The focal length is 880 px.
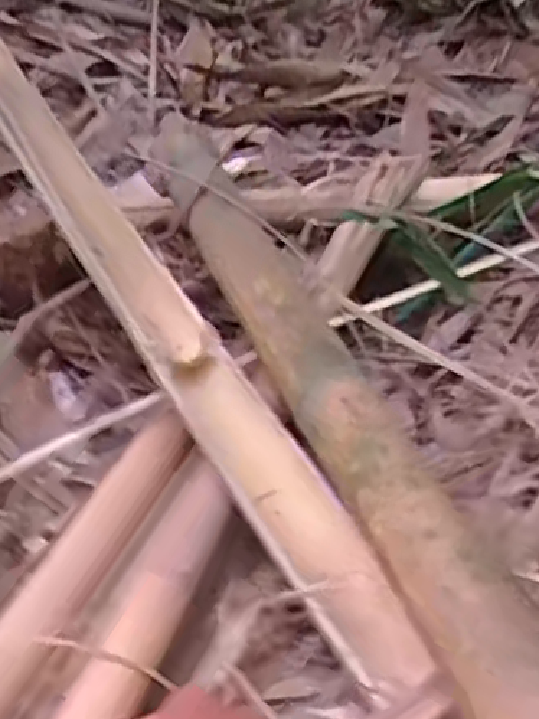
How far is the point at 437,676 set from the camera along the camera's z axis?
1.807 feet

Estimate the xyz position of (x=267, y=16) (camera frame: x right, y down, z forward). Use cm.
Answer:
(-0.4, -58.4, 148.8)

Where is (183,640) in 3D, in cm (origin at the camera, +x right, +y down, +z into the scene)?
(-5.8, 18.8, 59.6)

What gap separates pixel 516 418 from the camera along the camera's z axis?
76.3cm

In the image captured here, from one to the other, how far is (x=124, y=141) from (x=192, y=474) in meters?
0.59

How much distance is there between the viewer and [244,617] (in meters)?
0.66

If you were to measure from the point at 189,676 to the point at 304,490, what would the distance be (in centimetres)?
15.5

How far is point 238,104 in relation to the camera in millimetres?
1211

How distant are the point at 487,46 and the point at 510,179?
0.72 metres

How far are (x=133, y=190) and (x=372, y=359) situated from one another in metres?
0.36

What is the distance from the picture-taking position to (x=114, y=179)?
43.80 inches

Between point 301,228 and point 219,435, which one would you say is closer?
point 219,435

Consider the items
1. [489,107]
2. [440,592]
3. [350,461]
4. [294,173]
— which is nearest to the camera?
[440,592]

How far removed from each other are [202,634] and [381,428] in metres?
0.19

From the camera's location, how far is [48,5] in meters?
1.33

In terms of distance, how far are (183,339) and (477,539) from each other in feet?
0.96

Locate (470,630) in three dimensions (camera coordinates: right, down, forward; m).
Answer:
(0.112, 0.151, 0.509)

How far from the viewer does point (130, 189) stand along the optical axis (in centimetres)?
103.1

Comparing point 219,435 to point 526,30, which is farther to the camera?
point 526,30

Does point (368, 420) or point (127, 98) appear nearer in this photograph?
point (368, 420)

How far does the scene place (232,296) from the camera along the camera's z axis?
77.7cm

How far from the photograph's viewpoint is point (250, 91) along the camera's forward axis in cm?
126.6

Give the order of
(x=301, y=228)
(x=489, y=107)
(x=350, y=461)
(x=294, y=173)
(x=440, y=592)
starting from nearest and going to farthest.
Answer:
(x=440, y=592)
(x=350, y=461)
(x=301, y=228)
(x=294, y=173)
(x=489, y=107)
